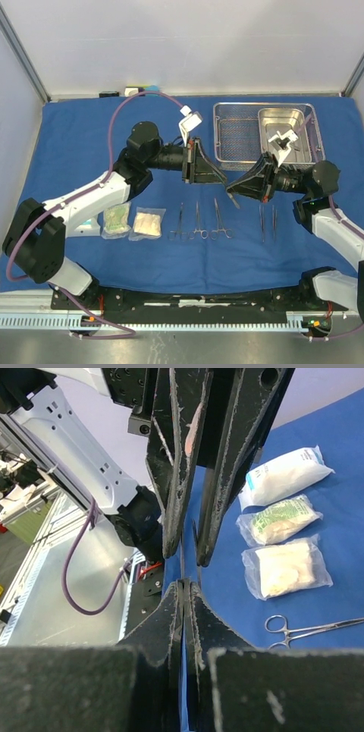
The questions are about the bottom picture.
length the packets located at (x=284, y=566) please
Give it in centimeters.
Answer:
About 10.6 centimeters.
How far away from the viewer does the packets located at (x=284, y=566) sit (centimeters)?
Answer:
43.9 centimeters or so.
